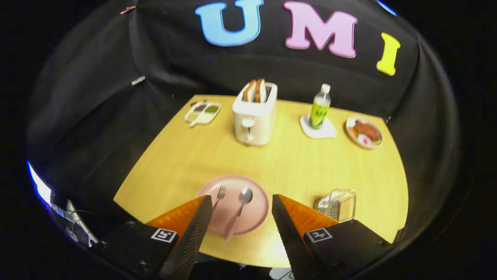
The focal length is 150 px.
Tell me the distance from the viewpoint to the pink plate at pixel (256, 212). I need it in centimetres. 34.8 cm
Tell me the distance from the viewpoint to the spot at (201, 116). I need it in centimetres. 67.1 cm
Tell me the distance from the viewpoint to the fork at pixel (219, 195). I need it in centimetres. 39.2 cm
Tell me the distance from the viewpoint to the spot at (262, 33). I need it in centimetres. 49.6 cm
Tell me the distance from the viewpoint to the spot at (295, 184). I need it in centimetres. 40.9 cm
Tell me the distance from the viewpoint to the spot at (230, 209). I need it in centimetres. 36.2 cm
